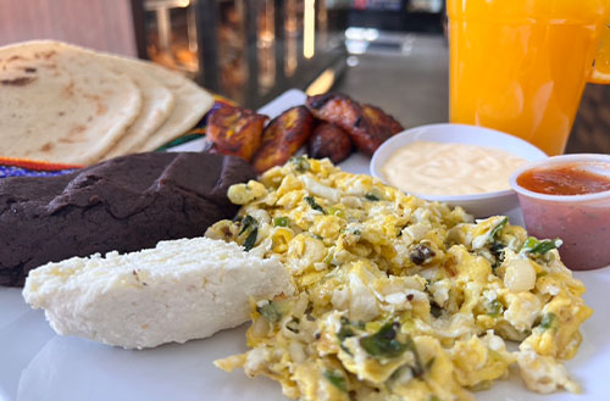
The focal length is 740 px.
straight-line distance the white cheese block at (155, 291) to the white ceramic bowl at (470, 139)	18.6 cm
depth order the white cheese block vs the white ceramic bowl at (470, 139) - farther	The white ceramic bowl
length of the white cheese block	8.7 cm
the white ceramic bowl at (470, 139) size along longest axis	7.8 cm
the plantain slice at (283, 138) camera range	36.6 cm
